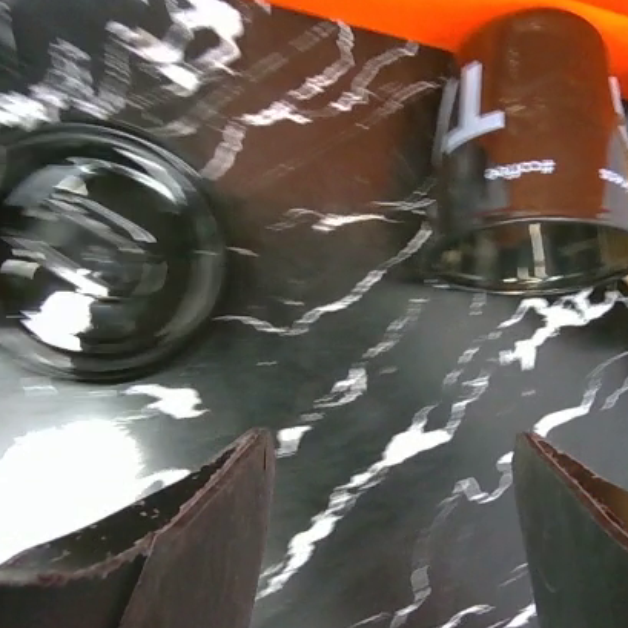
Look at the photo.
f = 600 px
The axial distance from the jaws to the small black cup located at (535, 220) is 80 mm.
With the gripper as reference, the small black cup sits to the right.
